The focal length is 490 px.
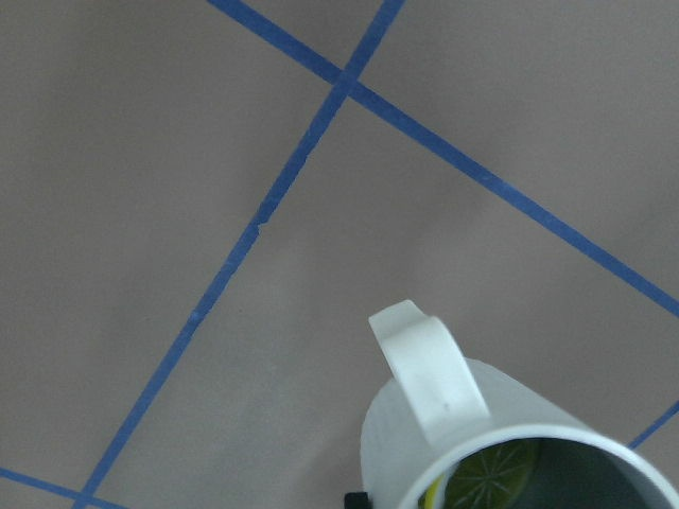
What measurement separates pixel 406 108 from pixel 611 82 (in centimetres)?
12.5

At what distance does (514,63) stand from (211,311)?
0.812 ft

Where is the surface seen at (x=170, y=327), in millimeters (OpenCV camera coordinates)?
(-118, 48, 343)

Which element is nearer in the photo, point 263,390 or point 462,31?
point 462,31

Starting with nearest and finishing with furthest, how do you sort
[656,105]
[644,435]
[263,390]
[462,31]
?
[462,31] < [656,105] < [263,390] < [644,435]

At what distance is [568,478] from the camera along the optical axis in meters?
0.215

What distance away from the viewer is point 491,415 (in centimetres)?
16.0

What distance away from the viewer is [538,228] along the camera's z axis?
33.6 centimetres

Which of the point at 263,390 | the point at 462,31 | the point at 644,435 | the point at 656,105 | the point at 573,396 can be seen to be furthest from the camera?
the point at 644,435

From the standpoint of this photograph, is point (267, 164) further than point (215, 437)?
No

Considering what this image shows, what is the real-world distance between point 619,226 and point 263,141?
24.8 cm

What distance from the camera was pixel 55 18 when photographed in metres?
0.255

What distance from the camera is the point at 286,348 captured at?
1.180 feet

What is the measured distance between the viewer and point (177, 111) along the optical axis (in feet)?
0.922

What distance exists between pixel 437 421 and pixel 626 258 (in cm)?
27.0

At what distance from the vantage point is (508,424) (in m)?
0.158

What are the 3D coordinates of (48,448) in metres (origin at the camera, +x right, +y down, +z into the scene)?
(-0.225, 0.147, 0.379)

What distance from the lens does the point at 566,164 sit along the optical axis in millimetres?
317

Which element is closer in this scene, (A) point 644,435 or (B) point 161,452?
(B) point 161,452

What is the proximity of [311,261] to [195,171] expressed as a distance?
0.093 meters

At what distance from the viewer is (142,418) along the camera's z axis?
0.375 metres

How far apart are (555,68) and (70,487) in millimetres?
469

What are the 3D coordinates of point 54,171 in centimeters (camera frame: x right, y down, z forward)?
(-16.7, -5.1, 28.9)
